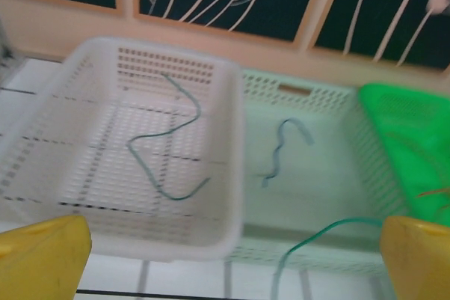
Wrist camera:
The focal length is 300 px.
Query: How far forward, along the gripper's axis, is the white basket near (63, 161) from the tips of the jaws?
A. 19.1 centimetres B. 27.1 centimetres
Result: B
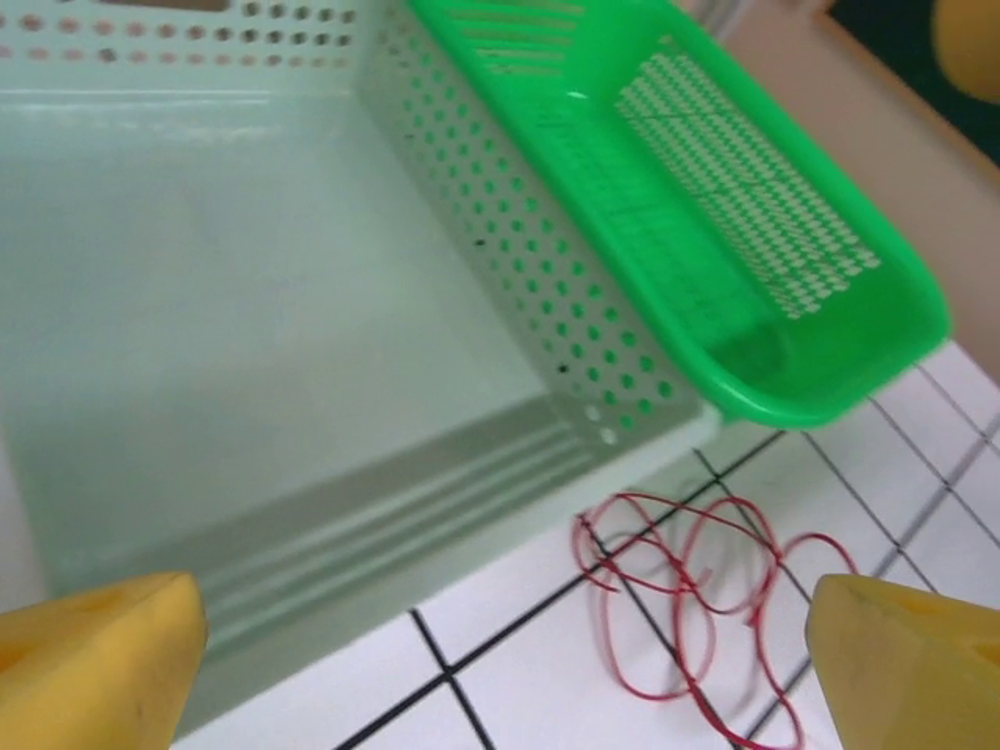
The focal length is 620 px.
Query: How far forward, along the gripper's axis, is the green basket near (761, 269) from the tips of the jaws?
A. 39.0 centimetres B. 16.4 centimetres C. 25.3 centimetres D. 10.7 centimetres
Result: A
